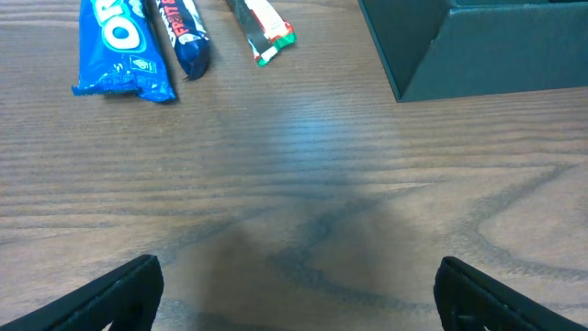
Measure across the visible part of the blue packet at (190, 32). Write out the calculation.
Real size ≈ 2.6 cm
Edge pixels: (170, 41), (203, 28)
Size in the image = √((203 − 170)² + (41 − 28)²) = 35 px
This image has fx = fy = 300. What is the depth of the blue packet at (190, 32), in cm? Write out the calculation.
Depth = focal length × real size ÷ size in the image = 300 × 2.6 ÷ 35 = 22.3 cm
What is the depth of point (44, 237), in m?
0.171
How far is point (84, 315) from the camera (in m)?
0.063
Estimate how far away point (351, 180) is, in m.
0.198
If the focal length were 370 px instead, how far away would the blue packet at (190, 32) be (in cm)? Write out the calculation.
Depth = focal length × real size ÷ size in the image = 370 × 2.6 ÷ 35 = 27.5 cm
